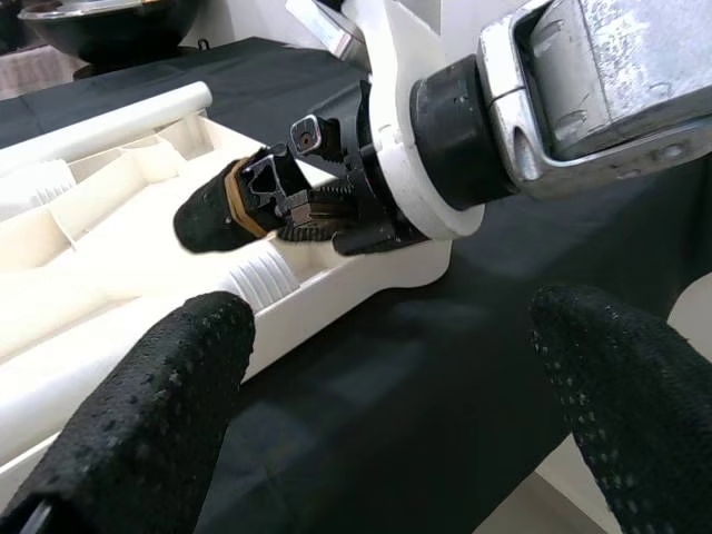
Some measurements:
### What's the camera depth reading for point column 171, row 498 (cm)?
6.1 cm

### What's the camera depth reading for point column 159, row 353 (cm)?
6.8 cm

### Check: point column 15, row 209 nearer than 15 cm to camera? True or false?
false

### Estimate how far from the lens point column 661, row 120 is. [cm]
9.5 cm

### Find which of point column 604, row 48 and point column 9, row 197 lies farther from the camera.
point column 9, row 197

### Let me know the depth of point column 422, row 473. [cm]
20.5 cm

